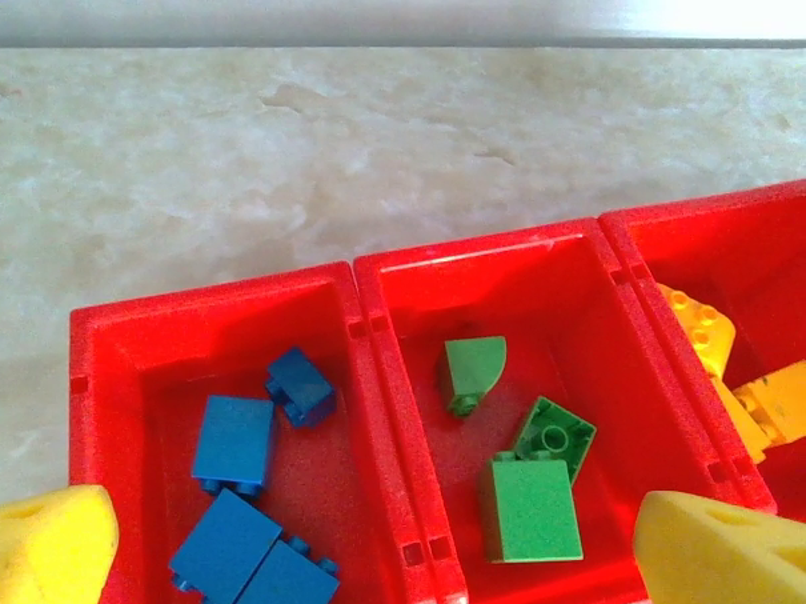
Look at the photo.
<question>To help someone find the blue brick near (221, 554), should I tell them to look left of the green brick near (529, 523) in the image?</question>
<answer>yes</answer>
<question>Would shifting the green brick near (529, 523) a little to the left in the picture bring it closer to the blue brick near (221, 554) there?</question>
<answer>yes</answer>
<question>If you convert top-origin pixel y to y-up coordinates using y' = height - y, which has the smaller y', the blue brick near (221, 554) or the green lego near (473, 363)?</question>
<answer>the blue brick</answer>
